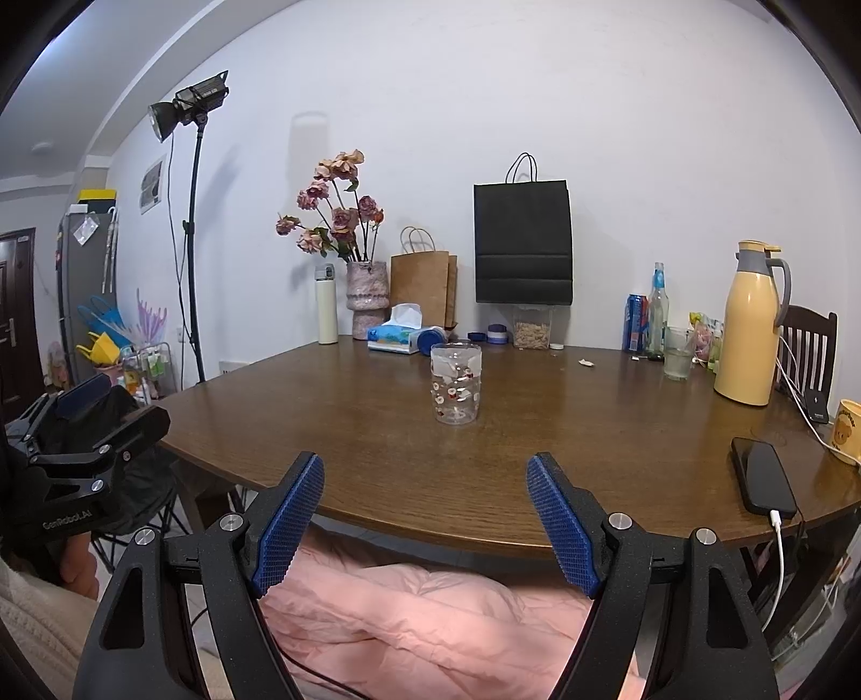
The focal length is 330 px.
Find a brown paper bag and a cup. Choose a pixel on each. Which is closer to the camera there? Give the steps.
Brown paper bag: at (423, 275), depth ≈ 92.8 cm
Cup: at (456, 363), depth ≈ 39.3 cm
Comparison: 39.3 < 92.8
Closer: cup
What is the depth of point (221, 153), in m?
1.130
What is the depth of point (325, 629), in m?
0.197
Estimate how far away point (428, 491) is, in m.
0.285
